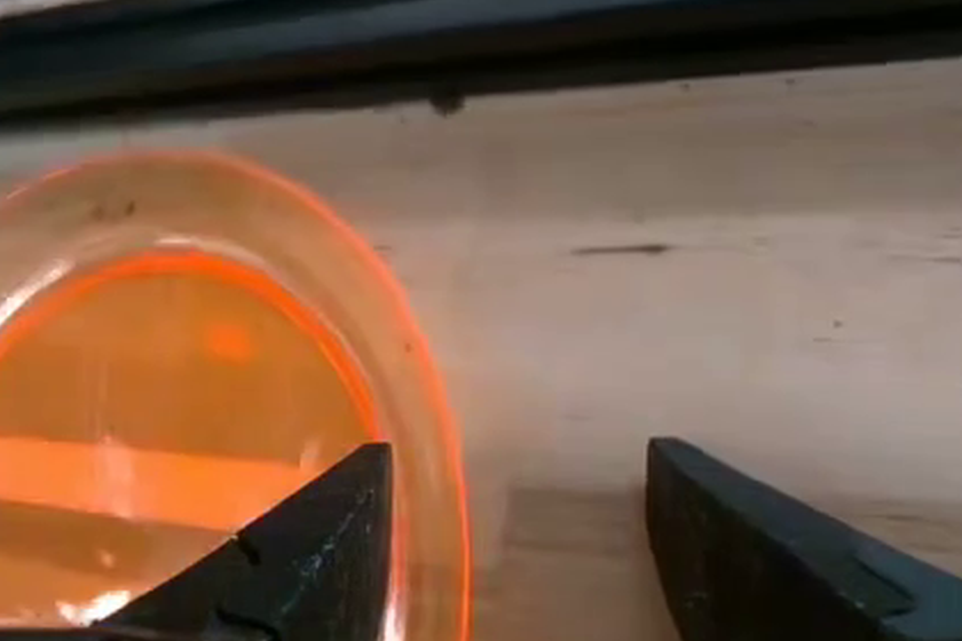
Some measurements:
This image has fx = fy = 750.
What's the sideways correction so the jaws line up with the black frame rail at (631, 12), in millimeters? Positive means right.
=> +15
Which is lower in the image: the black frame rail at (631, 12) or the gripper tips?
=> the gripper tips
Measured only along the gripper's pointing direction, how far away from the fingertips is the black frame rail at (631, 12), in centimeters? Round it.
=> 3
